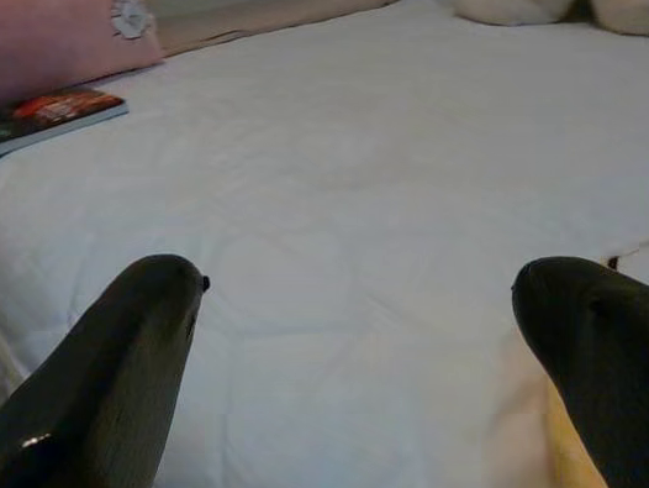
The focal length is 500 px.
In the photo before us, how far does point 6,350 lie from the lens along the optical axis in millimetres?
354

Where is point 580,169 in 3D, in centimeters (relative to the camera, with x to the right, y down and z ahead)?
(23.4, -6.8, 45.4)

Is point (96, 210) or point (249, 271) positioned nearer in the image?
point (249, 271)

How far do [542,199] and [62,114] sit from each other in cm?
57.6

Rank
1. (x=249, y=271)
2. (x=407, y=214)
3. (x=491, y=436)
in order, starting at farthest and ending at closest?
1. (x=407, y=214)
2. (x=249, y=271)
3. (x=491, y=436)

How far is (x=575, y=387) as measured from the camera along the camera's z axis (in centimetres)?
8.5

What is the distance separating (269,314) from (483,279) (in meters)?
0.139

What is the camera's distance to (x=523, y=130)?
539 mm

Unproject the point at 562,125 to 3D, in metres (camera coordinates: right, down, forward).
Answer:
(0.262, -0.131, 0.548)

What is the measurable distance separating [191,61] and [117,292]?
856mm

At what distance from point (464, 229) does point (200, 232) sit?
20.3 centimetres

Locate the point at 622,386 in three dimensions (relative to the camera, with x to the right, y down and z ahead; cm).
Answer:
(4.3, 2.1, 7.3)

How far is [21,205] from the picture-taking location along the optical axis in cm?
45.4

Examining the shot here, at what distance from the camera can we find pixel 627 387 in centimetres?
7.2

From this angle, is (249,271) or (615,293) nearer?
(615,293)

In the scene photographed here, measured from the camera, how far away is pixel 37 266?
39.0 cm

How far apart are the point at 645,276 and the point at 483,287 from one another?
0.088 m

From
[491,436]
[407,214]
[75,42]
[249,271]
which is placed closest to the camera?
[491,436]

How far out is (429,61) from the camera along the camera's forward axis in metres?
0.798

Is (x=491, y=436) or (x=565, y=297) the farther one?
(x=491, y=436)

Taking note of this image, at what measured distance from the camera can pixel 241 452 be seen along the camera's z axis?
24.6cm

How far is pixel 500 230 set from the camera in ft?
1.226

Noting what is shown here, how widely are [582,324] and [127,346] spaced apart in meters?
0.070
